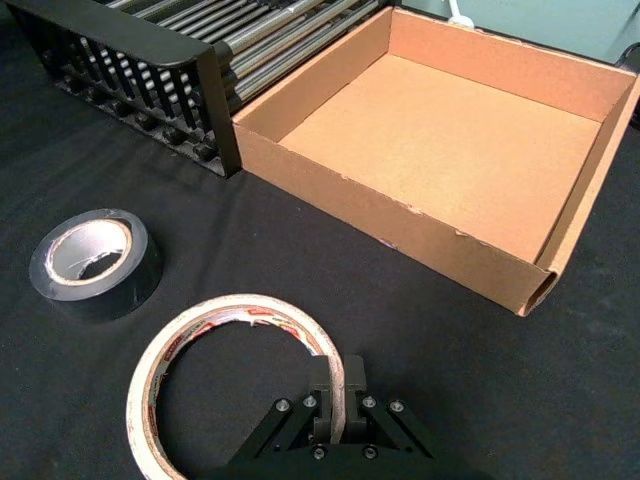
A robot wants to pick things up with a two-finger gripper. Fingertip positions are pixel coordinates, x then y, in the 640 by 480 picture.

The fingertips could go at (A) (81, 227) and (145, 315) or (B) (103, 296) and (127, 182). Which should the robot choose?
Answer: A

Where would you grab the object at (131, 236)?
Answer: [[34, 319], [168, 229]]

